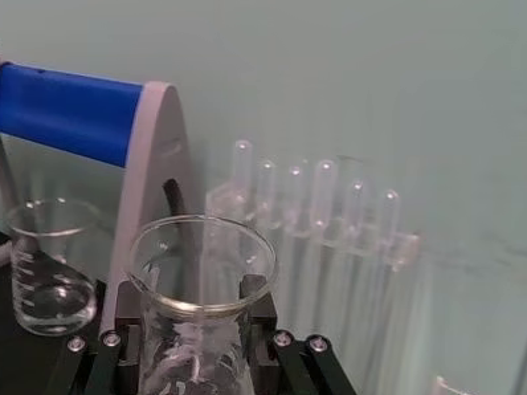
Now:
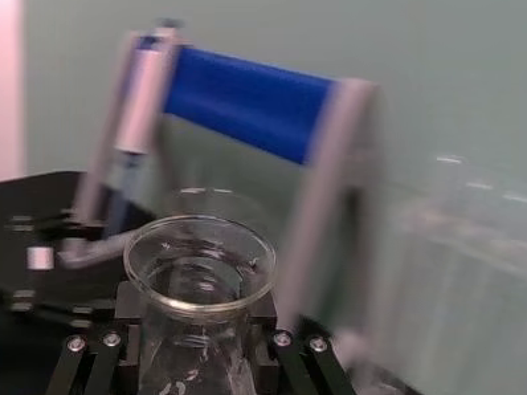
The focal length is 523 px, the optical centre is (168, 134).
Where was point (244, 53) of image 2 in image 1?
[71, 66]
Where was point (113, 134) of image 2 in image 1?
out of view
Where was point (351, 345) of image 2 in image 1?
hidden
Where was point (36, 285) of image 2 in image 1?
out of view
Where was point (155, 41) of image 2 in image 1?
out of view
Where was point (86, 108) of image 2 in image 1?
out of view
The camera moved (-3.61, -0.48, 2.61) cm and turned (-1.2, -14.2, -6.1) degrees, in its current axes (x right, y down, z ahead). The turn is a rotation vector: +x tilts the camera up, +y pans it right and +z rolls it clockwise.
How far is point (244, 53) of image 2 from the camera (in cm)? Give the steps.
In image 1: (71, 66)
Lens distortion: small
Corrected for the turn = (71, 66) rotated by (1.2, 14.2, 6.1) degrees = (210, 53)
Parallax in x = 210 - 244 = -34 px
Pixels from centre = 210 - 168 = 42 px
Depth = (focal length * move right - pixels from centre * move ahead) / parallax = (523 * (-3.61) - 42 * 2.61) / (-34) = (-1888.03 - 109.62) / (-34) = -1997.65 / (-34) = 58.8 cm
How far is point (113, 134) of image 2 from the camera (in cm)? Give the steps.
In image 1: out of view, so can't triangulate
Depth ≈ 56.6 cm
